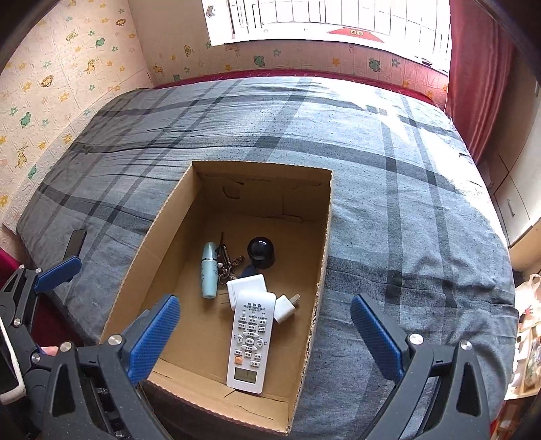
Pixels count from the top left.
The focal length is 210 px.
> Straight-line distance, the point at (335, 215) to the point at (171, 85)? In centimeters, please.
160.1 cm.
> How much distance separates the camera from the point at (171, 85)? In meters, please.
1.154 m.
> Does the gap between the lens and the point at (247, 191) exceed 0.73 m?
No.
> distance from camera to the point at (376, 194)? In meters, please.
0.368 m.
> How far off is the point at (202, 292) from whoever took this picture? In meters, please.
0.299 m.
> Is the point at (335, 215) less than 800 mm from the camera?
Yes.
